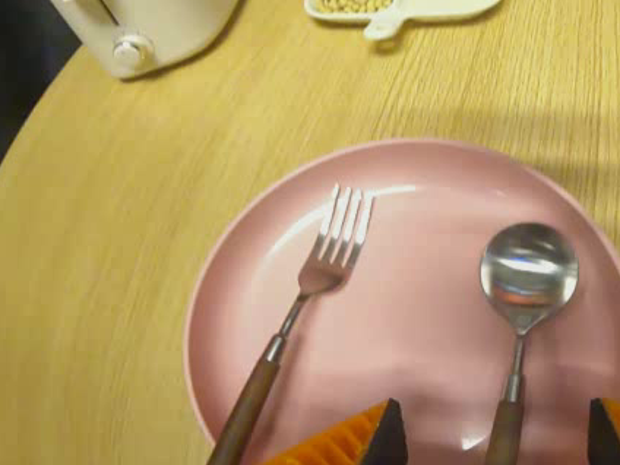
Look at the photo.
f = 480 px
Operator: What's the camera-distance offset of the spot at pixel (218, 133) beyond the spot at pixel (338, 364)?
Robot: about 9.9 centimetres
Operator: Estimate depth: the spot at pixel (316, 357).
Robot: about 22.9 centimetres
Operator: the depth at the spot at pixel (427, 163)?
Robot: about 23.0 centimetres
